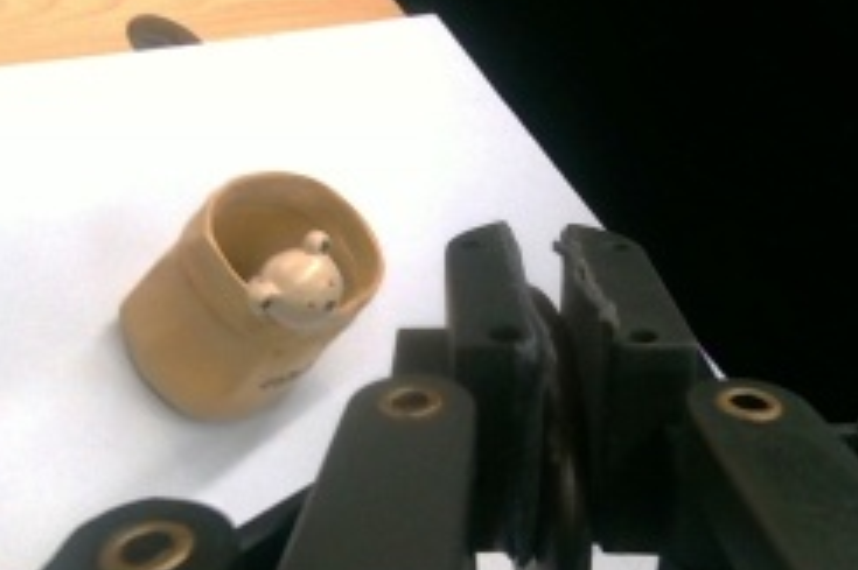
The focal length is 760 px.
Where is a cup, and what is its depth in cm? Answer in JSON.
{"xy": [243, 302], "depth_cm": 26.4}
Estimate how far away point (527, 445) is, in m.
0.091
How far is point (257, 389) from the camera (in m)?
0.301
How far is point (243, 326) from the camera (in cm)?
27.0
